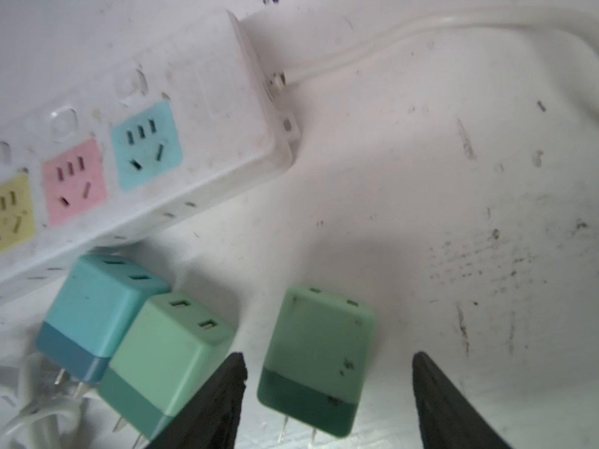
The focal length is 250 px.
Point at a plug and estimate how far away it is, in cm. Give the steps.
Position in the image: (108, 287)
Edges: (62, 285), (125, 333)
Apparent size = √((125 - 62)² + (333 - 285)²) = 79 px
Real size ≈ 3.9 cm
Depth = focal length × real size / apparent size = 250 × 3.9 / 79 = 12.3 cm
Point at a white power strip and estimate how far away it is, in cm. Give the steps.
Position in the image: (165, 136)
Edges: (69, 92), (142, 238)
Apparent size = √((142 - 69)² + (238 - 92)²) = 163 px
Real size ≈ 8.2 cm
Depth = focal length × real size / apparent size = 250 × 8.2 / 163 = 12.6 cm
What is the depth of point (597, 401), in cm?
10.5
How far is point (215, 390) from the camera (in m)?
0.074
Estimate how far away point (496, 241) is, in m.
0.119
